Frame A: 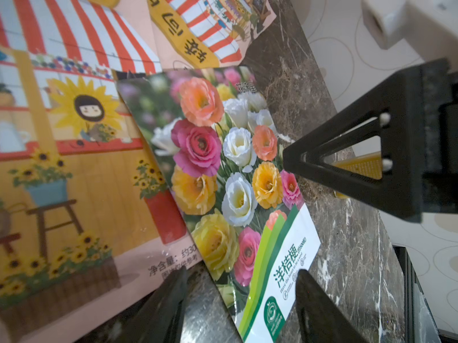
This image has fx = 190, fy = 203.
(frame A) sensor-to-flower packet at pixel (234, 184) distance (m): 0.130
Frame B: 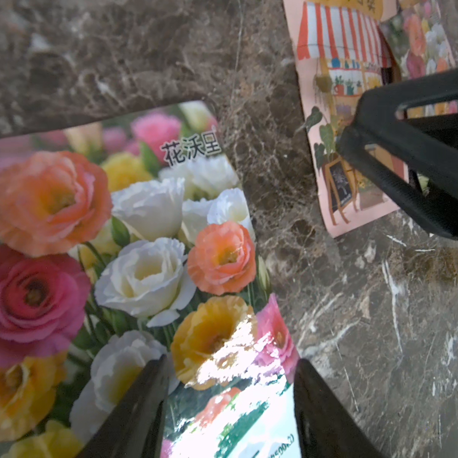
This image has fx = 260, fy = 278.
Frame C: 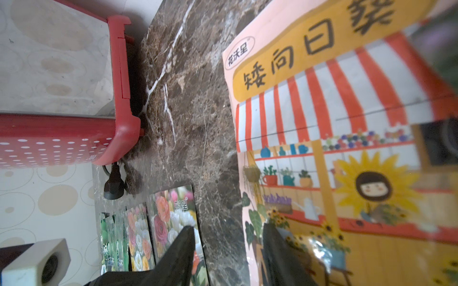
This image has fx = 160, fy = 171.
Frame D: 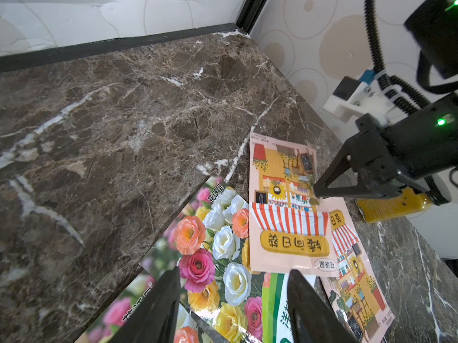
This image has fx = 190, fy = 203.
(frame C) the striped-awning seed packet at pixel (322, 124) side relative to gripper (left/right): right
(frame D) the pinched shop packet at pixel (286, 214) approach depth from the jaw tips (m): 0.139
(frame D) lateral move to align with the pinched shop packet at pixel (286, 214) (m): 0.072 right
